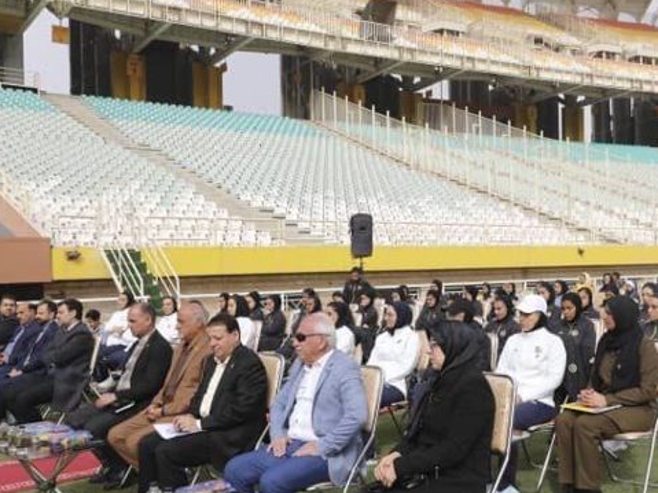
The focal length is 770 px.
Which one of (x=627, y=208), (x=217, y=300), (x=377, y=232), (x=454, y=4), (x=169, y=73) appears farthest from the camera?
(x=454, y=4)

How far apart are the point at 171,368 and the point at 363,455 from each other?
2.10 metres

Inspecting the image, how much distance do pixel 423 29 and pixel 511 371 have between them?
3490 cm

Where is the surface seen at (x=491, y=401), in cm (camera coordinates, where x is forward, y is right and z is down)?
(393, 84, 81)

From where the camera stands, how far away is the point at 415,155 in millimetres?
28965

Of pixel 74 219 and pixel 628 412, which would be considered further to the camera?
pixel 74 219

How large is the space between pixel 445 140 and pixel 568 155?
20.7 feet

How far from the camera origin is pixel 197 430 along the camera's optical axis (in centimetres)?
498

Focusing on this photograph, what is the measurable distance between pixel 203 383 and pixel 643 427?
3053 mm

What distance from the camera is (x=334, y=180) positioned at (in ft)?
75.2

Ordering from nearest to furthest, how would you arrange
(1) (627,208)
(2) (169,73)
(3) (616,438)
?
(3) (616,438) → (1) (627,208) → (2) (169,73)

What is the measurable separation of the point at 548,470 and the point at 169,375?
317cm

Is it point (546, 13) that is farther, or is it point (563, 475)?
point (546, 13)

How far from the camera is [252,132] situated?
2749 centimetres

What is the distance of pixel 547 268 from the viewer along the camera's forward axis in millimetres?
20492

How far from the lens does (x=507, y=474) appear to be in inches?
213

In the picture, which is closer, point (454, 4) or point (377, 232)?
point (377, 232)

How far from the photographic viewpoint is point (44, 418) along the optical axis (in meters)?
7.72

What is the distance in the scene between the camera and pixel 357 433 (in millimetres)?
4354

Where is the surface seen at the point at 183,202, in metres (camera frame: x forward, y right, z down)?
(17.80, -3.26, -0.98)

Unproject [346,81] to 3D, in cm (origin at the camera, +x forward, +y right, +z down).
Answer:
(3620, 86, -757)

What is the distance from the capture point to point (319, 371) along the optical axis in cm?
465

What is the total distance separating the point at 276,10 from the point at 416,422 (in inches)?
1218
